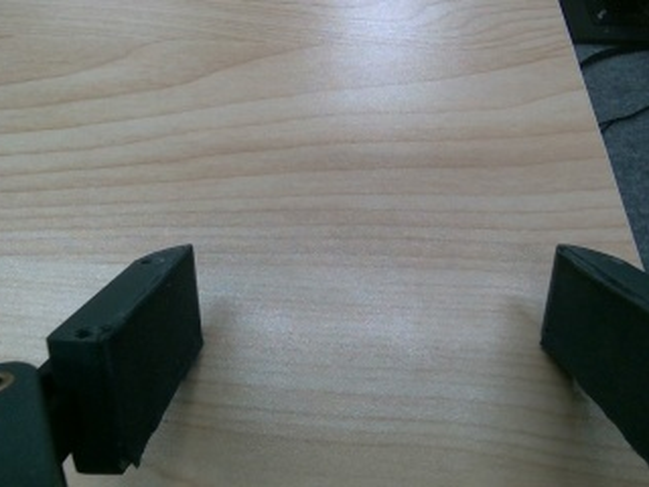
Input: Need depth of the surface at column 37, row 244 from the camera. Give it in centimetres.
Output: ~11.6 cm
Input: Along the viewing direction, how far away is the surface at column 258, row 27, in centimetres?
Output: ~15.6 cm
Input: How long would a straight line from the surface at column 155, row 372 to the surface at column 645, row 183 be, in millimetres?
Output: ~1240 mm
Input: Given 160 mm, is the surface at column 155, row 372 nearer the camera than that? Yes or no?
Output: Yes
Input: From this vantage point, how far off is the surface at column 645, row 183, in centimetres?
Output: ~101.5 cm
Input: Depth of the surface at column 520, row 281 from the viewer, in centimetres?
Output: ~10.8 cm
